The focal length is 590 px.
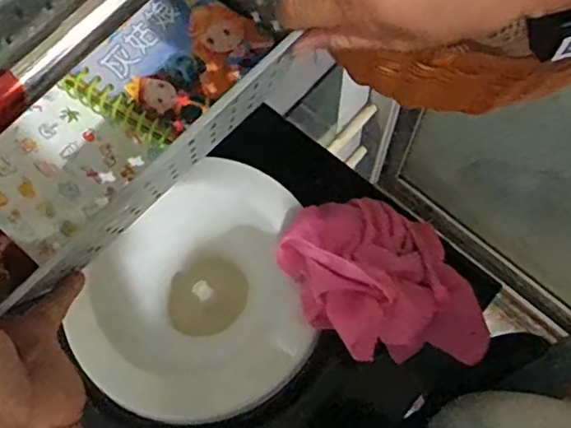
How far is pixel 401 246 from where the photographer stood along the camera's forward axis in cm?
41.5

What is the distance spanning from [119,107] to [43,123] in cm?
4.4

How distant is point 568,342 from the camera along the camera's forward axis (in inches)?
17.28

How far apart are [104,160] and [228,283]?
211mm

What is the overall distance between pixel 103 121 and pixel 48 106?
1.24 inches

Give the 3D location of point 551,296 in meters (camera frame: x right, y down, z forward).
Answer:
(0.604, 0.188, 1.342)

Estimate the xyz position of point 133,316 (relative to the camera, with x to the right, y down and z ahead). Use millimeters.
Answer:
(-107, 72, 418)

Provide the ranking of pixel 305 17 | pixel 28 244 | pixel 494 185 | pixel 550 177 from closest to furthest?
1. pixel 305 17
2. pixel 28 244
3. pixel 550 177
4. pixel 494 185

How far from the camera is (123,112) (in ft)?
1.14

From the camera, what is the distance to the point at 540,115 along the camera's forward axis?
88.0 cm

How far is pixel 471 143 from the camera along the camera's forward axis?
109.6 centimetres

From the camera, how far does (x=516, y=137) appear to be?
3.218 ft

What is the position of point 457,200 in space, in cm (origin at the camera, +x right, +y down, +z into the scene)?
(38.8, -3.1, 133.3)

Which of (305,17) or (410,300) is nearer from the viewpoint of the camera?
(305,17)

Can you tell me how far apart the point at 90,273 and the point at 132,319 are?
4.4 cm

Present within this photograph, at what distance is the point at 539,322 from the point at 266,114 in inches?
44.41

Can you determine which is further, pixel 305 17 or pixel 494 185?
pixel 494 185

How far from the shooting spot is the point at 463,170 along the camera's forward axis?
1.20 metres

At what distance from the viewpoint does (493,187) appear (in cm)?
117.6

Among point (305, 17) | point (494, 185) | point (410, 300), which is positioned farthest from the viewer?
point (494, 185)

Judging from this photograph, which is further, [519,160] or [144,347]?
[519,160]

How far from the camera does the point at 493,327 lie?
1449 millimetres

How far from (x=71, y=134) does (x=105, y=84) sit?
0.117ft
